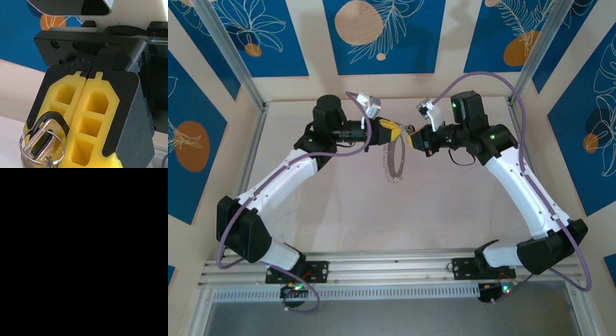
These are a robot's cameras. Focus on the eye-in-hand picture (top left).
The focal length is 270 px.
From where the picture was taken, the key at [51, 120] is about 114 millimetres away.
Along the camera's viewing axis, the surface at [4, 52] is 677 millimetres out.
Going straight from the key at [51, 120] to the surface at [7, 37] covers 589 millimetres.
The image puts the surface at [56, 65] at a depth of 147 millimetres.
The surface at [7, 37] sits 661 millimetres from the camera.
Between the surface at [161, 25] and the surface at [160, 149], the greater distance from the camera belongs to the surface at [160, 149].
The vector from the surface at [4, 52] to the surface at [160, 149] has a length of 513 millimetres.
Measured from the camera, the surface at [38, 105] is 139 millimetres away.
